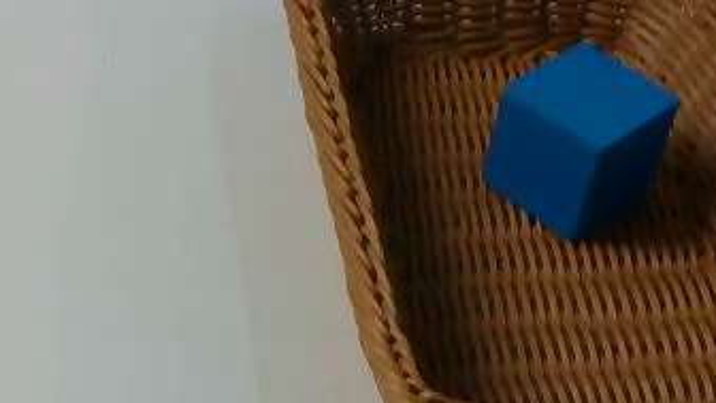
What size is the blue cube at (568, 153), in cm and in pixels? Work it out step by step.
True size ≈ 6.9 cm
Edge pixels: (531, 212), (623, 66)
Size in the image = sqrt((623 - 531)^2 + (212 - 66)^2) = 173 px
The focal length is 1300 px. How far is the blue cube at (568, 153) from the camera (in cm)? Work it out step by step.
Distance = focal length * true size / size in the image = 1300 * 6.9 / 173 = 51.8 cm
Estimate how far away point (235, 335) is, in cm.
52.3
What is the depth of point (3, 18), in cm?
65.5
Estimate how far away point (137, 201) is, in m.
0.572
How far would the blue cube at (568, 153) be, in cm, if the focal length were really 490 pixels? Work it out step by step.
Distance = focal length * true size / size in the image = 490 * 6.9 / 173 = 19.5 cm
